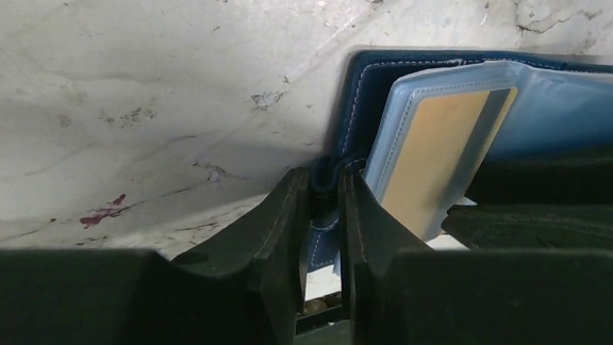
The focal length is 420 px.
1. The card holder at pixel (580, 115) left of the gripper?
no
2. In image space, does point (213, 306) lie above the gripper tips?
no
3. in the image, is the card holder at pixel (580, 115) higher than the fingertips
yes
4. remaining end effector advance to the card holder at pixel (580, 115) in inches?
1.6
